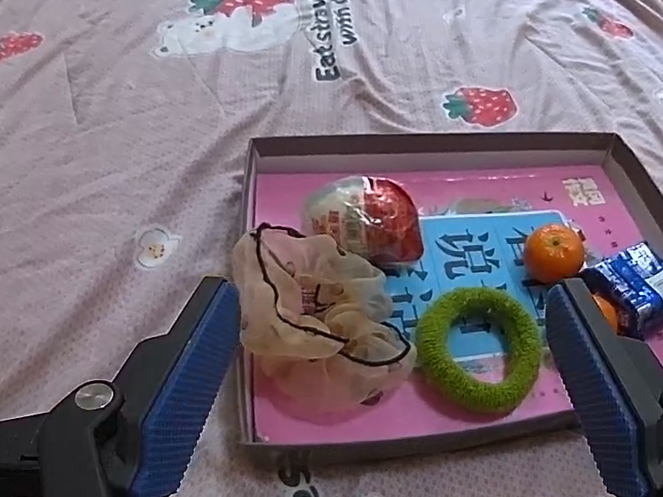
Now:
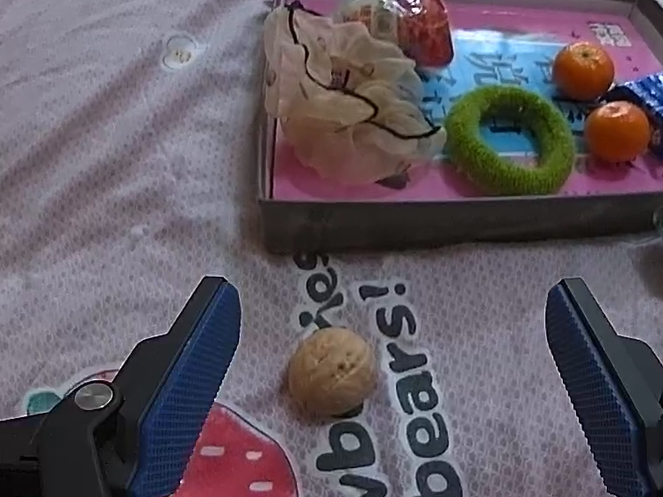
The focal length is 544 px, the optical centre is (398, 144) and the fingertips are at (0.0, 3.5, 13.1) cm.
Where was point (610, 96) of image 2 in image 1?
[581, 276]
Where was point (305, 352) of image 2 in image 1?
out of view
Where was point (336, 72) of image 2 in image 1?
[307, 291]
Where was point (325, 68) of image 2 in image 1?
[295, 296]
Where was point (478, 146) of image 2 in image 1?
[447, 366]
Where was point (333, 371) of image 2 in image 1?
out of view
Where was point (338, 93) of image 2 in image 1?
[309, 331]
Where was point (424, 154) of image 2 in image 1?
[395, 374]
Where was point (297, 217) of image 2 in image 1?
[278, 451]
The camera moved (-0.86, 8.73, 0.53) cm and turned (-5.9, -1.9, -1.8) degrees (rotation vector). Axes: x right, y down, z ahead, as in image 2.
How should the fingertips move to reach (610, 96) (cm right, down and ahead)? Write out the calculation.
In image 1: (581, 276)
Lens distortion: too large to triangulate
Depth ~ 33.1 cm
Right of the camera ~ 13.7 cm
Down from the camera ~ -3.1 cm
From the fingertips = (right, down, depth) - fingertips = (13.7, -3.1, 33.1) - (0.0, 3.5, 13.1) = (13.7, -6.6, 20.0) cm
Is that point where the fingertips would close? no
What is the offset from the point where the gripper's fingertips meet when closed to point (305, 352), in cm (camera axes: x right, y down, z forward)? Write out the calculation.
In image 1: out of view, so can't triangulate
Depth ~ 18.9 cm
Right of the camera ~ -3.5 cm
Down from the camera ~ 7.7 cm
From the fingertips = (right, down, depth) - fingertips = (-3.5, 7.7, 18.9) - (0.0, 3.5, 13.1) = (-3.5, 4.2, 5.8) cm
Is that point where the fingertips would close? no
